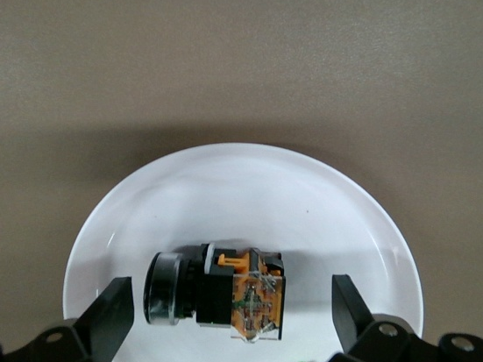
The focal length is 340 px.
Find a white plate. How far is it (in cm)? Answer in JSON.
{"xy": [237, 195], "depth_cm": 17.9}
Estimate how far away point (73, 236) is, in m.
0.19
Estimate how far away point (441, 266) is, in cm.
18.5
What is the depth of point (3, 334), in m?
0.20
